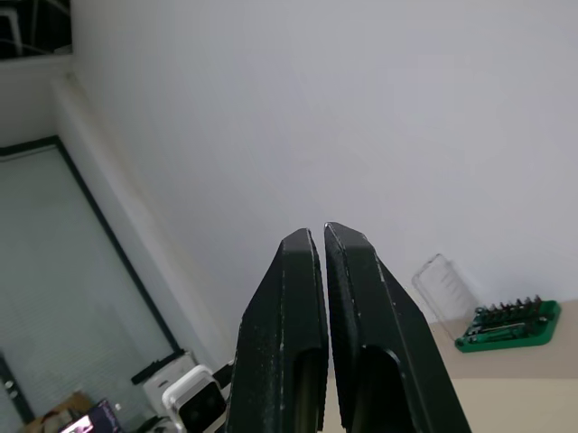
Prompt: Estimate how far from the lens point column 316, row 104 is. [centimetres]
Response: Roughly 80.1 centimetres.

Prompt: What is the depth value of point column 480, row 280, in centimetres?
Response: Looks like 69.0 centimetres.

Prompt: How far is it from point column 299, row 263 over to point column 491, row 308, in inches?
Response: Estimated: 29.6 inches.

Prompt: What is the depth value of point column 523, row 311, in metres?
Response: The camera is 0.603 metres from point column 523, row 311.

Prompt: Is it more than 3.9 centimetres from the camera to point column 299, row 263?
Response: yep

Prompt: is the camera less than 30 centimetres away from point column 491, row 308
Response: nope

